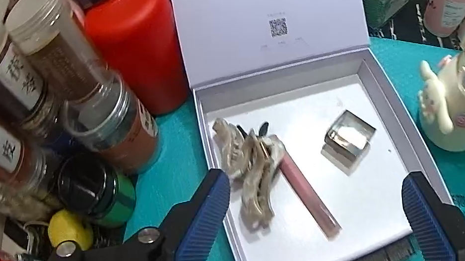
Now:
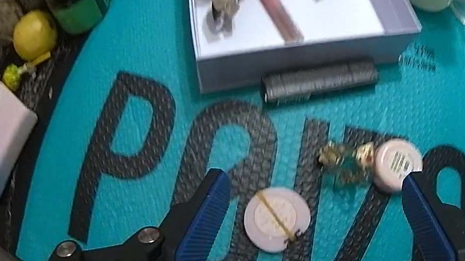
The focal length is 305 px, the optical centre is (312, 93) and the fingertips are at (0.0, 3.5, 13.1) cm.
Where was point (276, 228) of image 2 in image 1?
out of view
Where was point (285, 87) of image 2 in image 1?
out of view
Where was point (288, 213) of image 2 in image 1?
out of view
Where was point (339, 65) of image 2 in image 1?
[377, 252]
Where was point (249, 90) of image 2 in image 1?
out of view
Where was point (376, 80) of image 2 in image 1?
[411, 253]
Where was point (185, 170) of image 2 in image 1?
out of view
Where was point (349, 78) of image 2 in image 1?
out of view
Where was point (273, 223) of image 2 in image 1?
out of view
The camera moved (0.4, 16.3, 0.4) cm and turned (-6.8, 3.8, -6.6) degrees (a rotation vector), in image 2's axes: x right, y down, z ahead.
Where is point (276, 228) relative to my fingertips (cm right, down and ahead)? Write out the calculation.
Same point in image 1: out of view, so can't triangulate
Estimated depth ≈ 22.9 cm
Right of the camera ≈ -3.0 cm
Down from the camera ≈ 10.9 cm
From the fingertips = (right, down, depth) - fingertips = (-3.0, 10.9, 22.9) - (0.0, 3.5, 13.1) = (-3.0, 7.4, 9.8) cm
Between the fingers? no
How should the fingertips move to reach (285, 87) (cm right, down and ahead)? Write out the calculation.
Same point in image 1: out of view, so can't triangulate
Estimated depth ≈ 27.6 cm
Right of the camera = (x - centre x) × depth / focal length = (285 - 312) × 27.6 / 305 = -2.4 cm
Down from the camera = (y - centre y) × depth / focal length = (87 - 93) × 27.6 / 305 = -0.5 cm
From the fingertips = (right, down, depth) - fingertips = (-2.4, -0.5, 27.6) - (0.0, 3.5, 13.1) = (-2.4, -4.0, 14.5) cm
Between the fingers? no
